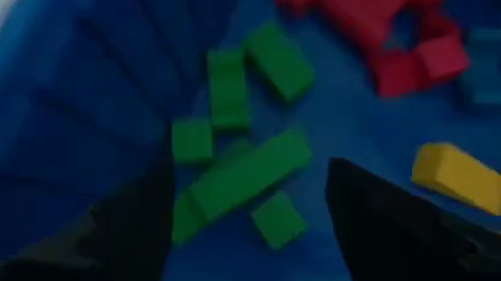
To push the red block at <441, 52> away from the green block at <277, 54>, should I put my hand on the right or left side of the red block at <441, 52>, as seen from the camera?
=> Left
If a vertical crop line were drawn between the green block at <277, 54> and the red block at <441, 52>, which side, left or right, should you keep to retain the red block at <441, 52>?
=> Right
